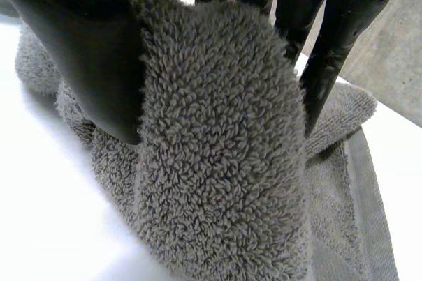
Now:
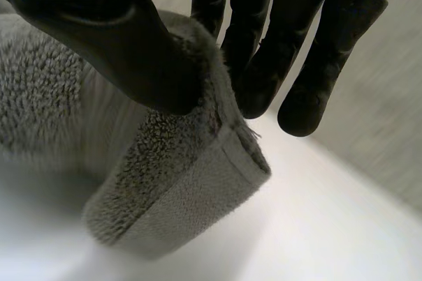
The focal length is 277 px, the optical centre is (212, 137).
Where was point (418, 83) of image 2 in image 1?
out of view
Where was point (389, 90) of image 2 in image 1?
out of view
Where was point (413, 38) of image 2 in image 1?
out of view
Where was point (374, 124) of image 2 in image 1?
out of view
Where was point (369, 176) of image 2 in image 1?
out of view
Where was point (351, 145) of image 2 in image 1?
out of view
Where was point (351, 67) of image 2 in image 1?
out of view
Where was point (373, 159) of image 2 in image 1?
out of view
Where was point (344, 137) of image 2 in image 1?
out of view
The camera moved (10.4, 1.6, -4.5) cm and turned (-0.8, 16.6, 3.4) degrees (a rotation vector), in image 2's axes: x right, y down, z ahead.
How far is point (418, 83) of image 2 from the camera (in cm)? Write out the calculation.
Same point in image 1: out of view, so can't triangulate
Depth by eye ~ 53.7 cm
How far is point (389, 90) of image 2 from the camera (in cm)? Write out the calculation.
Same point in image 1: out of view, so can't triangulate
Depth by eye ~ 56.2 cm
